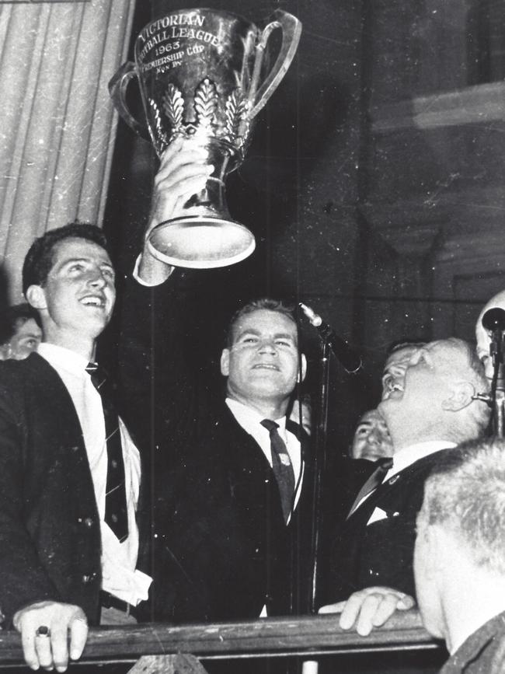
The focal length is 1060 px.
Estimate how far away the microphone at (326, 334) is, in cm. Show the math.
Edge pixels: (301, 302), (356, 373)
Actual size across the line of sight: about 23.8 cm
Size in the image = sqrt((356 - 301)^2 + (373 - 302)^2) = 90 px
Depth = focal length * actual size / size in the image = 1060 * 23.8 / 90 = 280.3 cm
